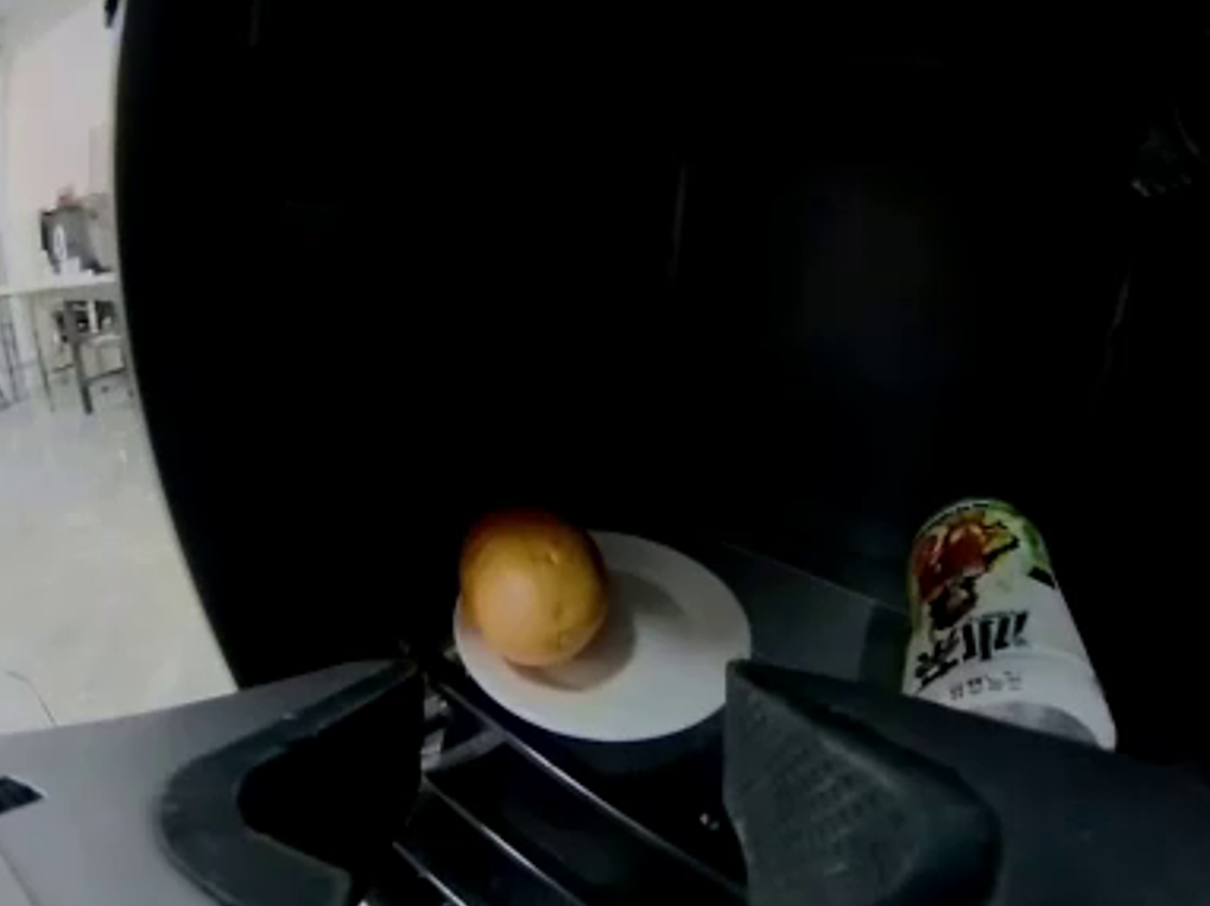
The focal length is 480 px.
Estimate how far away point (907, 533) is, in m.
0.278
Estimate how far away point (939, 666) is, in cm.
14.6
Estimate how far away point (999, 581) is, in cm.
16.5
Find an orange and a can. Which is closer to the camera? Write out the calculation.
Orange: at (530, 587), depth ≈ 19.0 cm
Can: at (999, 612), depth ≈ 14.7 cm
Depths: 14.7 < 19.0
Answer: can
